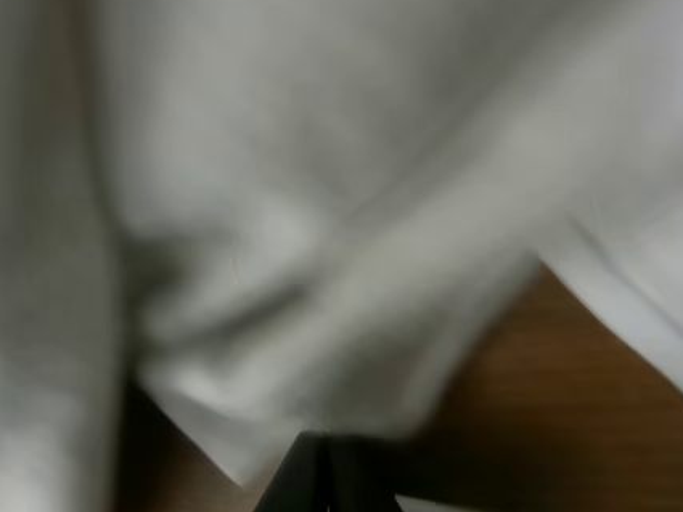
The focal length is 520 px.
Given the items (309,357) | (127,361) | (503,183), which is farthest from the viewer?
(127,361)

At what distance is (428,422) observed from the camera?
85mm

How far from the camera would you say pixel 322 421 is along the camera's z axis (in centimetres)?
9.5

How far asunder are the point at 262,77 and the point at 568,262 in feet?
0.179

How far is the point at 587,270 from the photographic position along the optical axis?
0.069m

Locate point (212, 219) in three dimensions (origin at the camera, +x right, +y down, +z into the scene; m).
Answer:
(-0.024, -0.007, 0.096)

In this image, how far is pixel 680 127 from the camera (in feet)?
0.204

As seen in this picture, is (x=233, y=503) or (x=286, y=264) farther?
(x=233, y=503)

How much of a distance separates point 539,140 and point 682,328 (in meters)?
0.030

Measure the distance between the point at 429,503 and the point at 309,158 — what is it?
62 mm

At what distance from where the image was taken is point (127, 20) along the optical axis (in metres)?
0.092

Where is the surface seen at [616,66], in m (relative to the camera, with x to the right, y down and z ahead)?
(0.033, -0.023, 0.064)

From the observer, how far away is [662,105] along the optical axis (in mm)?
63

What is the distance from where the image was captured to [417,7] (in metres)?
0.072

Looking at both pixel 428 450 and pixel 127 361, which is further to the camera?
pixel 127 361

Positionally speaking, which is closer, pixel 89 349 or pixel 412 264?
pixel 412 264

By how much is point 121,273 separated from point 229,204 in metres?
0.034

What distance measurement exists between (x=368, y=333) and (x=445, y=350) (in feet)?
0.043

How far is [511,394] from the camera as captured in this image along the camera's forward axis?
0.256ft

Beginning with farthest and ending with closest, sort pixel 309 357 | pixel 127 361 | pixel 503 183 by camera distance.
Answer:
pixel 127 361, pixel 309 357, pixel 503 183

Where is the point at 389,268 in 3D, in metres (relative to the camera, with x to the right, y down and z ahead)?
(0.007, 0.002, 0.082)

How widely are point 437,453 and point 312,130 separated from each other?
5.7 cm

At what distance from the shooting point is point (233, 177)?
0.303 feet
